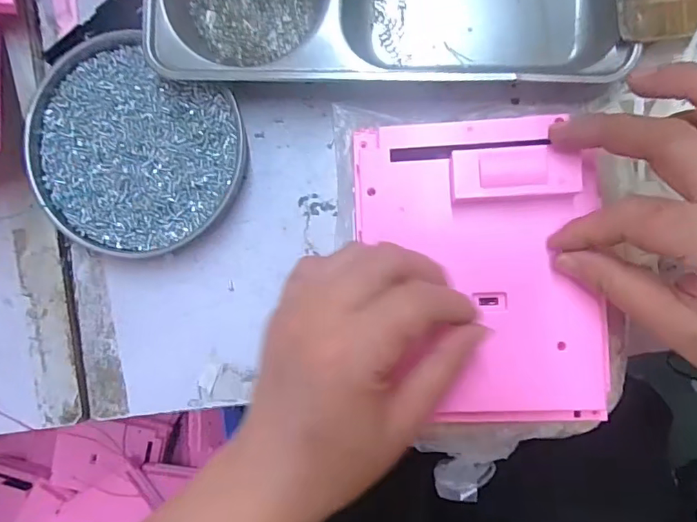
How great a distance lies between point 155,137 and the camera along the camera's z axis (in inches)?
12.93

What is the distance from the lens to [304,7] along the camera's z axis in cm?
32.0

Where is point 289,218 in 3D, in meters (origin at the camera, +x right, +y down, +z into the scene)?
(-0.038, -0.028, 0.329)

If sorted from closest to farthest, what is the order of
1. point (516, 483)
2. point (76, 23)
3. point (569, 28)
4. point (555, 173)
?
point (555, 173) → point (569, 28) → point (76, 23) → point (516, 483)

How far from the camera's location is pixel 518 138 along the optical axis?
0.25 metres

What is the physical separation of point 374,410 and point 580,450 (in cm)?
29.1

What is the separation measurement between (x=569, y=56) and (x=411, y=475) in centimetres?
29.7

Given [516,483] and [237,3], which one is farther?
[516,483]

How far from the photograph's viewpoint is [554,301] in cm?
24.7

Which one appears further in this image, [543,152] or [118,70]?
[118,70]

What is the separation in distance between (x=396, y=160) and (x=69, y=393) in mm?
263

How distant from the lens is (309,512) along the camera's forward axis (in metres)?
0.20

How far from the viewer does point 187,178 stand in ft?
1.07

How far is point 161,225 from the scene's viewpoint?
328 mm

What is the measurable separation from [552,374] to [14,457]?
0.89 m

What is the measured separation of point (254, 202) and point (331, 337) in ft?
0.55

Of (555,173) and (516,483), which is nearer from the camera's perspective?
(555,173)

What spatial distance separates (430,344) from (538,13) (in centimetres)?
23.6

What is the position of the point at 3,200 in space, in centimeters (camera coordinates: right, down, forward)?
(-22.9, -4.0, 34.2)

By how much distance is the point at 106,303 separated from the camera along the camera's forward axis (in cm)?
34.3

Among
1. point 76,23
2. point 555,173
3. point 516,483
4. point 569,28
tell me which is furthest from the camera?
point 516,483

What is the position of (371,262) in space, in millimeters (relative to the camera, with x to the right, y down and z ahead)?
(10, 1, 218)

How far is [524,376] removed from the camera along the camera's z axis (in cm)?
25.3
